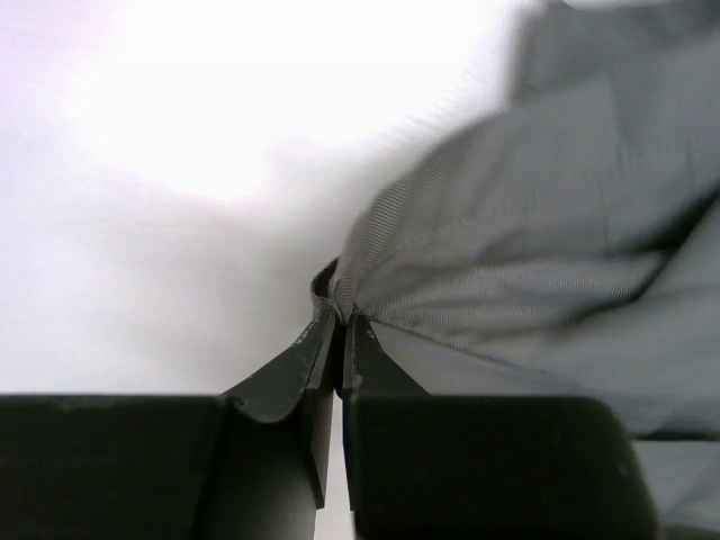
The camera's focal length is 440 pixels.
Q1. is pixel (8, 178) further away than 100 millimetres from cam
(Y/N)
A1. Y

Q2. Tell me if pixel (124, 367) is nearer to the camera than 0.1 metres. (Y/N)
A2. N

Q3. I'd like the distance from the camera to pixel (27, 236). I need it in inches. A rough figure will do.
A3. Close to 8 inches.

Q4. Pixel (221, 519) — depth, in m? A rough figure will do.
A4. Around 0.04 metres.

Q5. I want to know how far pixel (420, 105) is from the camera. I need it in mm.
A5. It's about 222 millimetres away.

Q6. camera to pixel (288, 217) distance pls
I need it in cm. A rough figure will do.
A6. About 23 centimetres.

